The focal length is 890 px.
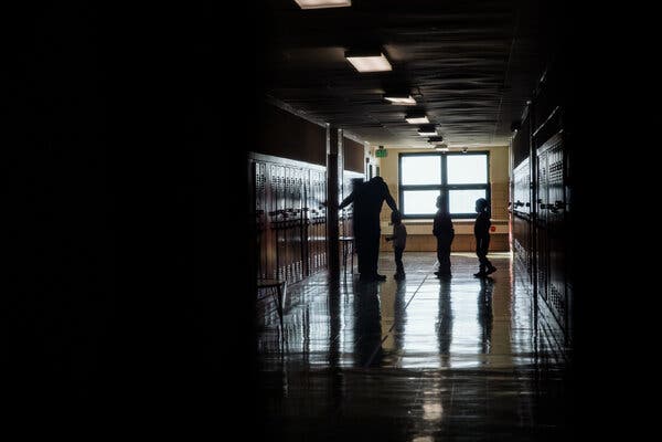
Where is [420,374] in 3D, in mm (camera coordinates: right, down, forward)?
(542, 921, 5359)

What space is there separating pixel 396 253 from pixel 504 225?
25.0 feet

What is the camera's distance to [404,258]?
17453 millimetres

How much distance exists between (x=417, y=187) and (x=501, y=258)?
4304 mm

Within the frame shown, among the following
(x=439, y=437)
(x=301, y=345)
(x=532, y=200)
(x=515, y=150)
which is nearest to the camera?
(x=439, y=437)

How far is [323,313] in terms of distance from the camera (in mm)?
8547

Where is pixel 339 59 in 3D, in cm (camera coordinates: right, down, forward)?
(7, -135, 741)

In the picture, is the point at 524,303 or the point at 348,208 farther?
the point at 348,208

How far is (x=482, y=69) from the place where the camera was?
319 inches

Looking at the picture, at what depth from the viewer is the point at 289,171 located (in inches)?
442

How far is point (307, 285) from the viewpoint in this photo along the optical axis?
1146cm

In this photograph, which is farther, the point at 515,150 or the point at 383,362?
the point at 515,150

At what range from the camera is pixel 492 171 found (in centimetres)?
2031

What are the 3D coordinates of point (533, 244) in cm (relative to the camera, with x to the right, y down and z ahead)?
(233, 27, 1025)

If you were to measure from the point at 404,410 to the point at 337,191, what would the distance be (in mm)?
10143

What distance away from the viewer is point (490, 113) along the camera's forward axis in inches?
488

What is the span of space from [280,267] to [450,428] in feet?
22.1

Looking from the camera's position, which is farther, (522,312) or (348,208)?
(348,208)

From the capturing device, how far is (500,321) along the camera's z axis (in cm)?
775

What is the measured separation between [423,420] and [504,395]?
2.37 feet

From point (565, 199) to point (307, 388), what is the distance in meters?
2.53

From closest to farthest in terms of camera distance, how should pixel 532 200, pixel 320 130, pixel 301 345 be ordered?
pixel 301 345 → pixel 532 200 → pixel 320 130

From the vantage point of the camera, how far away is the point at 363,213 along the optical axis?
11750 millimetres
